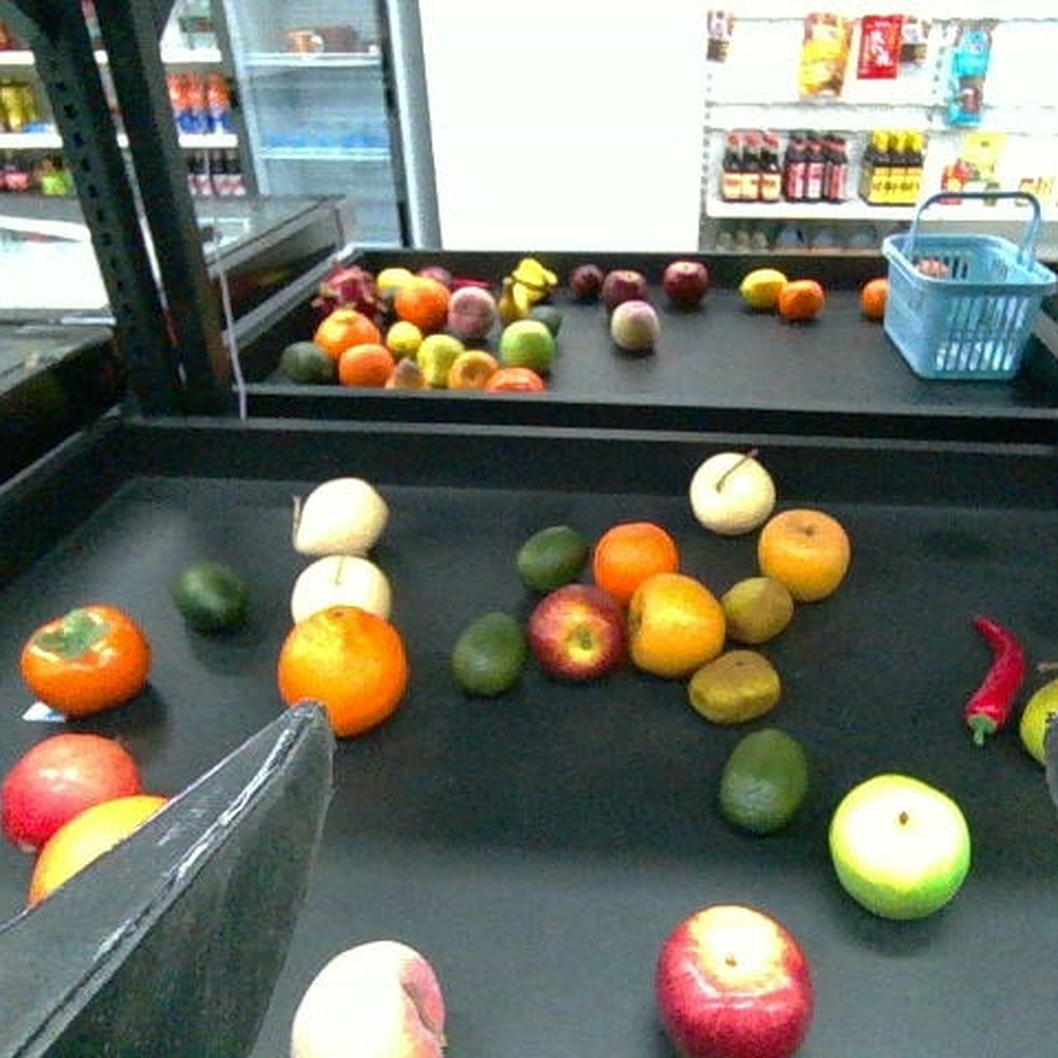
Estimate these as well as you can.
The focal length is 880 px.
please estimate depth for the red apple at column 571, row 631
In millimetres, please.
712
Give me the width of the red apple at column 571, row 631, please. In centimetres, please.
7.8
